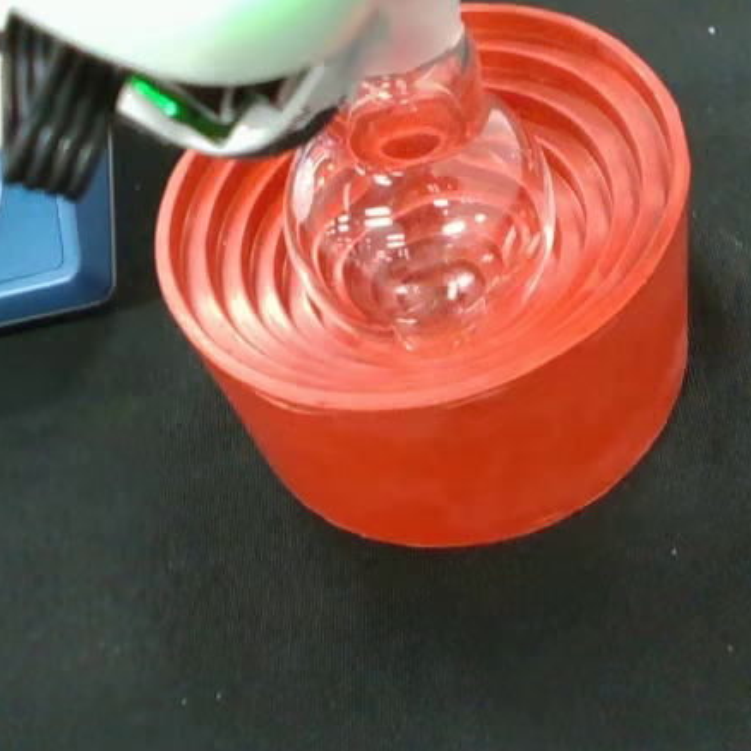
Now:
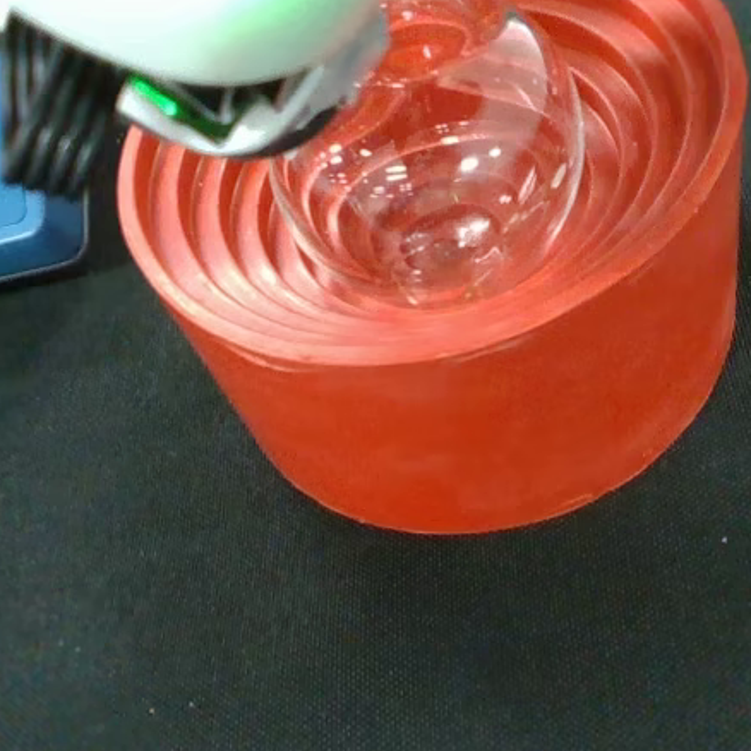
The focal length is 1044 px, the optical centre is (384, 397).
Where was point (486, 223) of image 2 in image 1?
[472, 277]
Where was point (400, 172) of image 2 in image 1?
[398, 239]
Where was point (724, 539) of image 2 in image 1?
[674, 551]
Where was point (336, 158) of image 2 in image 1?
[343, 226]
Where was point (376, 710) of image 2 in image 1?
[378, 700]
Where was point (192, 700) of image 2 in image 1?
[218, 692]
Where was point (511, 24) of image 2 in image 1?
[493, 114]
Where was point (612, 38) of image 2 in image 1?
[578, 117]
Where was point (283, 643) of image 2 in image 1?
[297, 643]
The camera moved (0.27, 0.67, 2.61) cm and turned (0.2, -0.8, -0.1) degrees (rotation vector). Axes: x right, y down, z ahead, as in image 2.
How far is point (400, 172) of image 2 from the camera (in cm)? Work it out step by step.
Same point in image 1: (398, 239)
Lens distortion: small
Corrected for the turn = (398, 239) rotated by (-0.2, 0.8, 0.1) degrees = (413, 243)
Disparity in y = 243 - 172 = 71 px
Pixels from centre = 243 - 397 = -154 px
Depth = (focal length * move down - pixels from centre * move ahead) / disparity = (1044 * 0.67 - (-154) * 2.61) / 71 = (699.48 - (-401.94)) / 71 = 1101.42 / 71 = 15.5 cm
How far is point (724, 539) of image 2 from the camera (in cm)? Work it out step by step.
Same point in image 1: (674, 551)
Lens distortion: small
Corrected for the turn = (674, 551) rotated by (-0.2, 0.8, 0.1) degrees = (690, 556)
Disparity in x = 690 - 724 = -34 px
Pixels from centre = 690 - 384 = 306 px
Depth = (focal length * move right - pixels from centre * move ahead) / disparity = (1044 * 0.27 - 306 * 2.61) / (-34) = (281.88 - 798.66) / (-34) = -516.78 / (-34) = 15.2 cm
